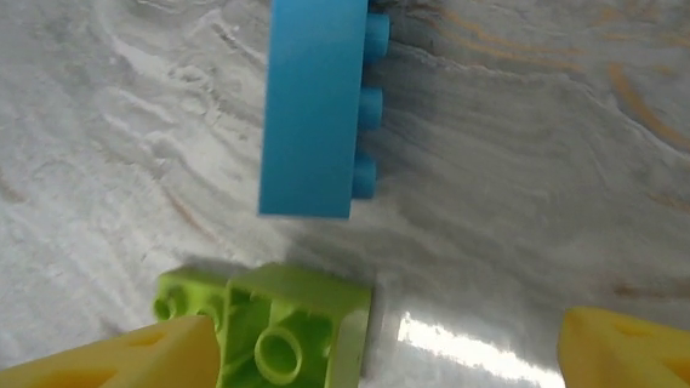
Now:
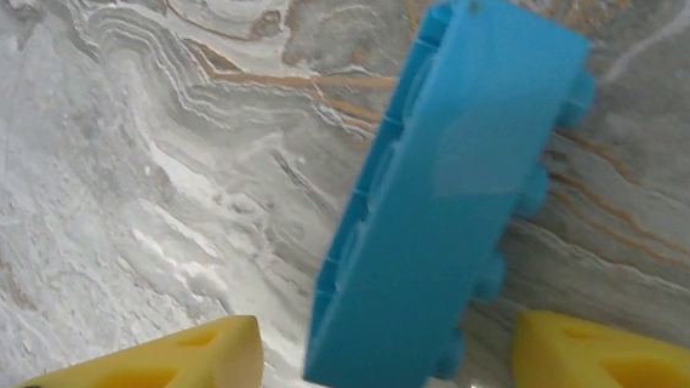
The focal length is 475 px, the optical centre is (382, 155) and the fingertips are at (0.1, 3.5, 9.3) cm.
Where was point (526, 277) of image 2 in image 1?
[408, 88]
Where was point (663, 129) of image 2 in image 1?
out of view
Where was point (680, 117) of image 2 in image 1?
out of view
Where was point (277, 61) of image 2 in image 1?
out of view
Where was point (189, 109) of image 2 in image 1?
[144, 2]
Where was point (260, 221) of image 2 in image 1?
[206, 85]
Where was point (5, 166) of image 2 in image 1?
out of view
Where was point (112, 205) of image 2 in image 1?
[84, 97]
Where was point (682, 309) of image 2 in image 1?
[516, 91]
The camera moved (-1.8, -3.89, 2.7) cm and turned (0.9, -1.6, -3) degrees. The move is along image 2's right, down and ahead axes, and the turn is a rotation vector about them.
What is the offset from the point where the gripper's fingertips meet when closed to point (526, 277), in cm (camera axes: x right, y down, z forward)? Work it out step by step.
Same point in image 1: (408, 88)
Lens distortion: small
Corrected for the turn = (408, 88) rotated by (-0.9, 1.6, 3) degrees = (425, 97)
Shift in y = 97 - 277 = -180 px
Pixels from centre = 97 - 155 = -58 px
Depth = (focal length × move down - pixels from centre × move ahead) / shift = (475 × (-3.89) - (-58) × 2.7) / (-180) = (-1847.75 - (-156.6)) / (-180) = -1691.15 / (-180) = 9.4 cm
Right of the camera = (x - centre x) × depth / focal length = (526 - 382) × 9.4 / 475 = 2.8 cm
Down from the camera = (y - centre y) × depth / focal length = (277 - 155) × 9.4 / 475 = 2.4 cm
Offset = (right, down, depth) - fingertips = (2.8, 2.4, 9.4) - (0.1, 3.5, 9.3) = (2.7, -1.1, 0.1) cm
If I closed now, would that point be between the fingertips? maybe
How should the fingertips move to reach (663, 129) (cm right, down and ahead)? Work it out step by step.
Same point in image 1: out of view, so can't triangulate
Estimated depth ≈ 8.4 cm
Right of the camera = (x - centre x) × depth / focal length = (663 - 382) × 8.4 / 475 = 5.0 cm
Down from the camera = (y - centre y) × depth / focal length = (129 - 155) × 8.4 / 475 = -0.5 cm
Offset = (right, down, depth) - fingertips = (5.0, -0.5, 8.4) - (0.1, 3.5, 9.3) = (4.9, -4.0, -0.9) cm
If I closed now, would that point be between the fingertips? no
